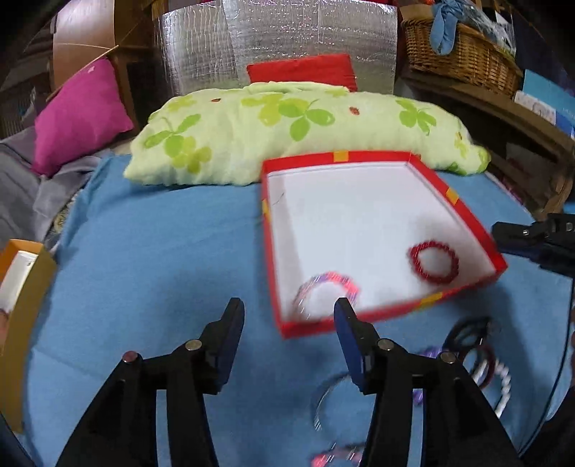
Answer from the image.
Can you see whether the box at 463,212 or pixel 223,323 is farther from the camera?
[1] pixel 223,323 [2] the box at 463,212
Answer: 2
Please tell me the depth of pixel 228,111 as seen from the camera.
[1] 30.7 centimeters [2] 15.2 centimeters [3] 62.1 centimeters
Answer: 1
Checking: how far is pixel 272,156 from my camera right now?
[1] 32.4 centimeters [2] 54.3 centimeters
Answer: 1
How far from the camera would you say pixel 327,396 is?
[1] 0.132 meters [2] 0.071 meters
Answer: 1
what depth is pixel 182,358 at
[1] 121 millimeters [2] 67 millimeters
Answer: 2
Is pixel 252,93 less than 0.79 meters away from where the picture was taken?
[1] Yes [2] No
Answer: 1
